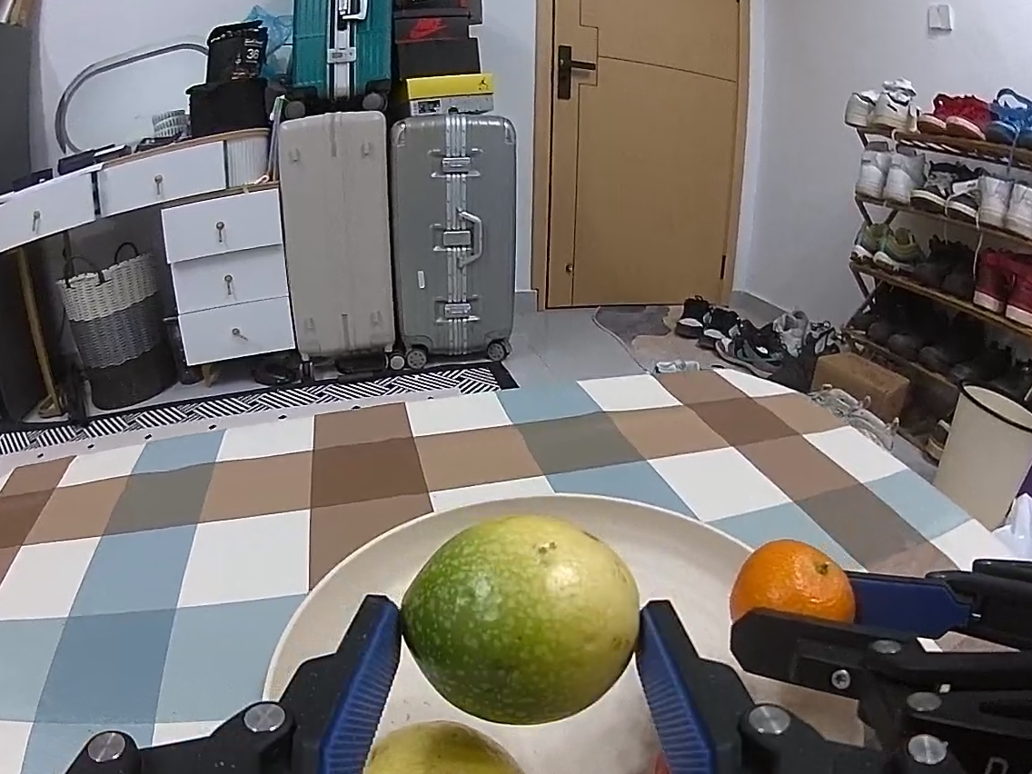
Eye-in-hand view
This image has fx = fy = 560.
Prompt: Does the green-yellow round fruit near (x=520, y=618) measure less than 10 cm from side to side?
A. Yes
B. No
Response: A

